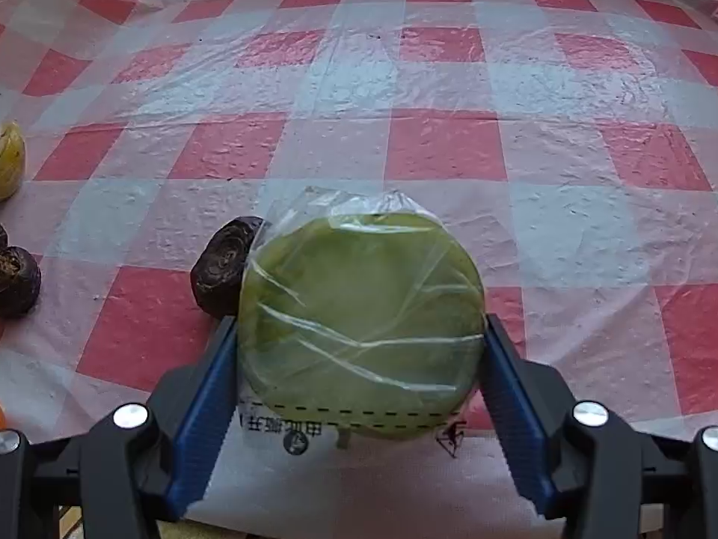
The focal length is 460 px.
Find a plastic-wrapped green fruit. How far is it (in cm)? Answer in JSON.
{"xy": [362, 314], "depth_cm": 10.5}
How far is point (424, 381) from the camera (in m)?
0.100
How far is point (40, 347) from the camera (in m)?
0.162
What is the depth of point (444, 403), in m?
0.099
